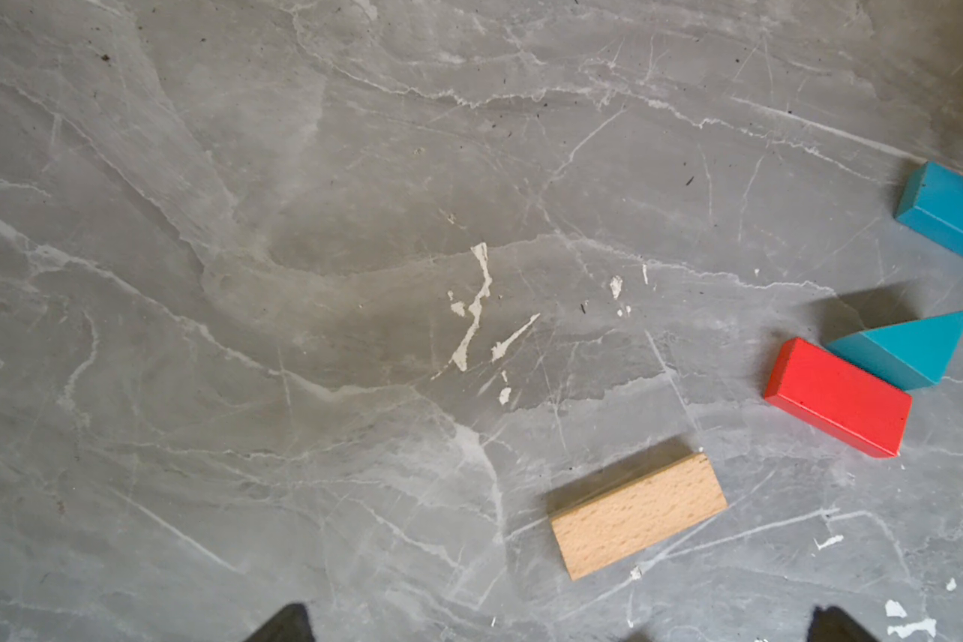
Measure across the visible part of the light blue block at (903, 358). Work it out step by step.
Actual span ~ 3.0 cm
Endpoints: (897, 324), (909, 389)
Span in pixels = sqrt((909 - 897)**2 + (389 - 324)**2) = 66 px
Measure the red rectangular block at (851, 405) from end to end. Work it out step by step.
Actual span ~ 6.3 cm
Endpoints: (775, 365), (903, 432)
Span in pixels = sqrt((903 - 775)**2 + (432 - 365)**2) = 144 px
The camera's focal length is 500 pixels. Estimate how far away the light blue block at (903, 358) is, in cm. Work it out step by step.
Distance from the camera = focal length * actual span / span in pixels = 500 * 3.0 / 66 = 22.7 cm
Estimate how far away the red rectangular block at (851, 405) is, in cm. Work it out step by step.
Distance from the camera = focal length * actual span / span in pixels = 500 * 6.3 / 144 = 21.9 cm
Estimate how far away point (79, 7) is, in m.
0.258
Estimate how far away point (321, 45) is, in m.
0.265
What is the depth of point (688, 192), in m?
0.263
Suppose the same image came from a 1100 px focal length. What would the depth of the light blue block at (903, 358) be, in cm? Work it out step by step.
Distance from the camera = focal length * actual span / span in pixels = 1100 * 3.0 / 66 = 50.0 cm
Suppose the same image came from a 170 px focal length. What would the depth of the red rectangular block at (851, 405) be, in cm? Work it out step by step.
Distance from the camera = focal length * actual span / span in pixels = 170 * 6.3 / 144 = 7.4 cm
